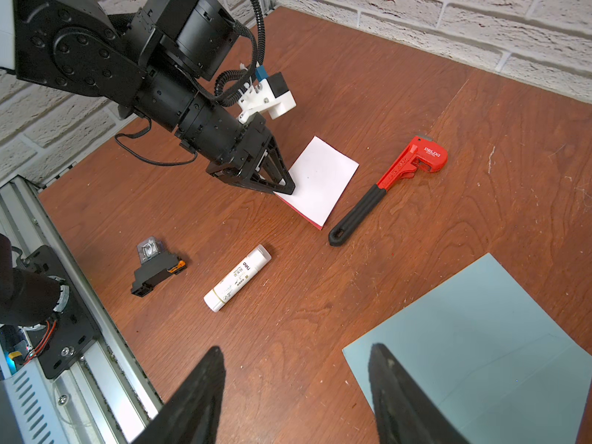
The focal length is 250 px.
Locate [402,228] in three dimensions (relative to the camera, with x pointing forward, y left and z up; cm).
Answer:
(35.1, -14.9, -0.8)

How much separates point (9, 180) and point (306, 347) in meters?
0.67

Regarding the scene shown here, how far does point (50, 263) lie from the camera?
0.40 meters

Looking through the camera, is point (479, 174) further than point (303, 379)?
Yes

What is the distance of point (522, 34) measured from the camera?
42.4 cm

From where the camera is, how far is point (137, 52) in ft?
0.68

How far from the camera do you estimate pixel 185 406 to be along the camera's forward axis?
6.7 centimetres

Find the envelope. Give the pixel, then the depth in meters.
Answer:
[474,337], 0.283 meters

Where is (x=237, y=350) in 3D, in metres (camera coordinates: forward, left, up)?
(0.313, 0.073, -0.149)

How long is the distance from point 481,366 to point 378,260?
14.8 centimetres

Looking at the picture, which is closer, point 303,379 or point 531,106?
point 303,379

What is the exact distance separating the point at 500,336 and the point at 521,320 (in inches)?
1.22

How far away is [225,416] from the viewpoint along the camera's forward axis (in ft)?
0.94

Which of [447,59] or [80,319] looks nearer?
[80,319]

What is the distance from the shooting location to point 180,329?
335 mm

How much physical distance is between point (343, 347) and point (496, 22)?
57.5 centimetres

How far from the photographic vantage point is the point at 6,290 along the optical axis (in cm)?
28.0

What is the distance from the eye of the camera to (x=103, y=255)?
0.40m
